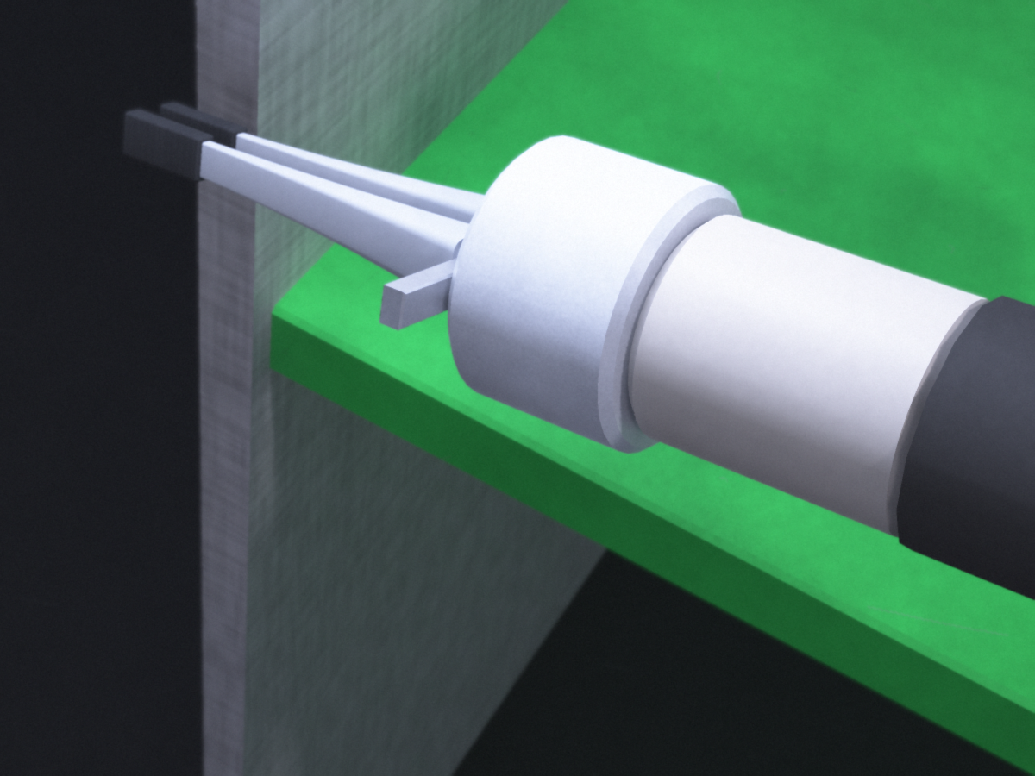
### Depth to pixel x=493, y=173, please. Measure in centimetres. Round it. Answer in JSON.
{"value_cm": 62}

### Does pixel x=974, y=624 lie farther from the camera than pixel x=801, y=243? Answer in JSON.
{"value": true}

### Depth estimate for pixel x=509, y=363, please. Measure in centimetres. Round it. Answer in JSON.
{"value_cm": 40}

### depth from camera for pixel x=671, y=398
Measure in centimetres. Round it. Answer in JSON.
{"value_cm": 38}

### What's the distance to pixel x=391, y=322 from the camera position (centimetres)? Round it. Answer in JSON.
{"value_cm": 39}

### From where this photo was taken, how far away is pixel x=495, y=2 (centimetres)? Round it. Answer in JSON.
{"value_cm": 62}

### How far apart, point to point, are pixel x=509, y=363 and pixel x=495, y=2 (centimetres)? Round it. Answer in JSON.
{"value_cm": 25}

